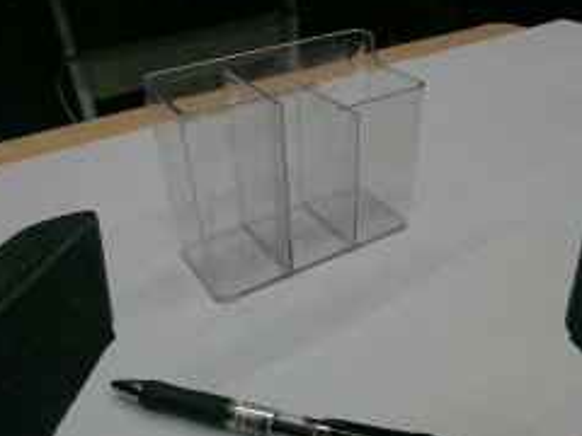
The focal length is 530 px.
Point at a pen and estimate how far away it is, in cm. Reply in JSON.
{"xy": [294, 427], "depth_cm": 20.4}
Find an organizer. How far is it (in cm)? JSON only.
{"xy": [287, 161], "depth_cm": 24.7}
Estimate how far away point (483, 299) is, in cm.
26.7
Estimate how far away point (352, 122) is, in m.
0.254
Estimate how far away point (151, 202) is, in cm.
36.0
